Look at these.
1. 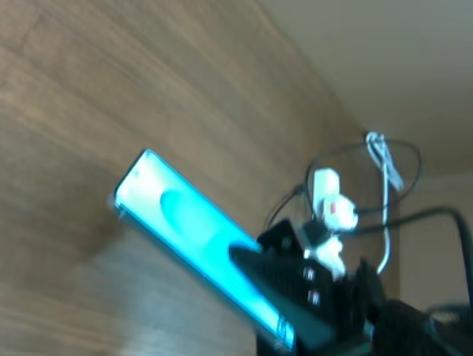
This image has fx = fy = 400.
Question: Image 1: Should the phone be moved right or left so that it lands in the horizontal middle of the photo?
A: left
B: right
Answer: B

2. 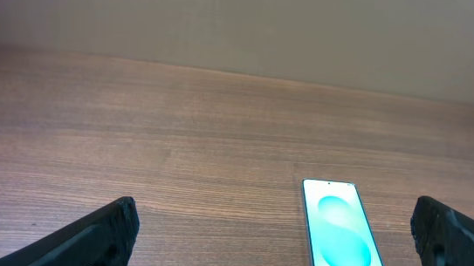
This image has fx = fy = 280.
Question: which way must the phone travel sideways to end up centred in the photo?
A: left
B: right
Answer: A

